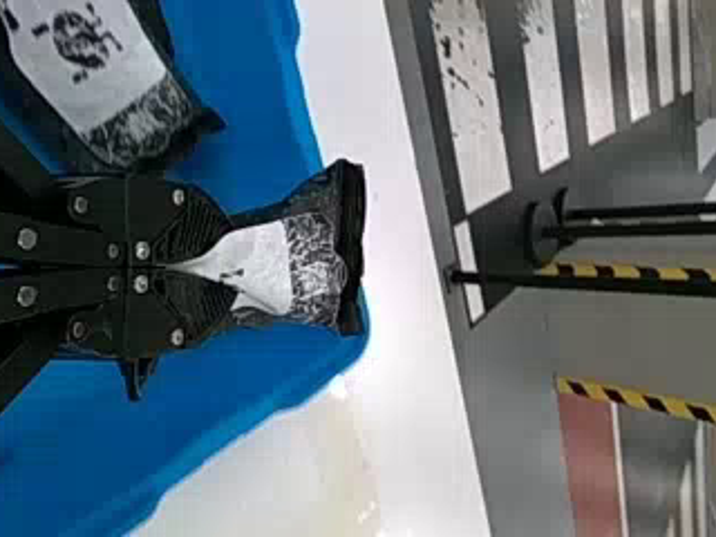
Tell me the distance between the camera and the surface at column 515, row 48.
215.7 centimeters

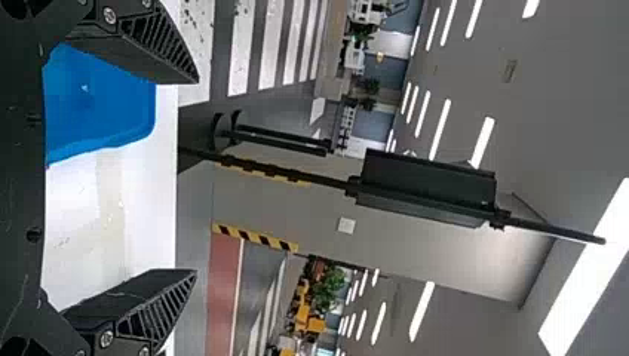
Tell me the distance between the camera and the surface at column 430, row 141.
684.5 centimeters

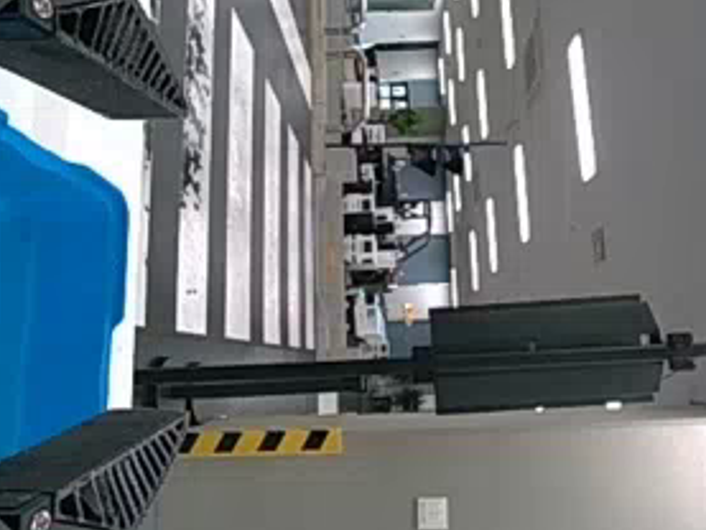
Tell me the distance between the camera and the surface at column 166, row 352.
258.9 centimeters

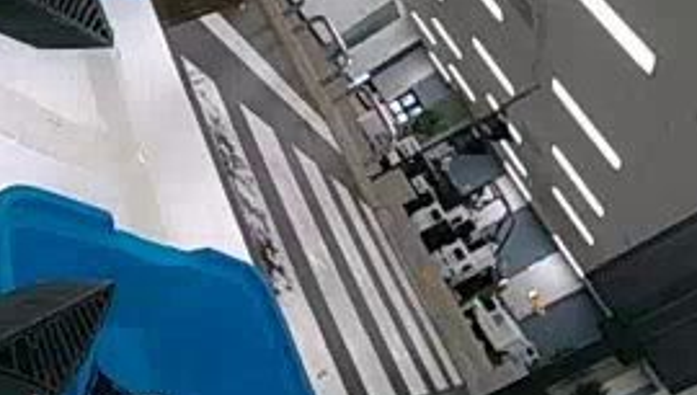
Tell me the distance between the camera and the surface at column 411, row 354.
466.0 centimeters

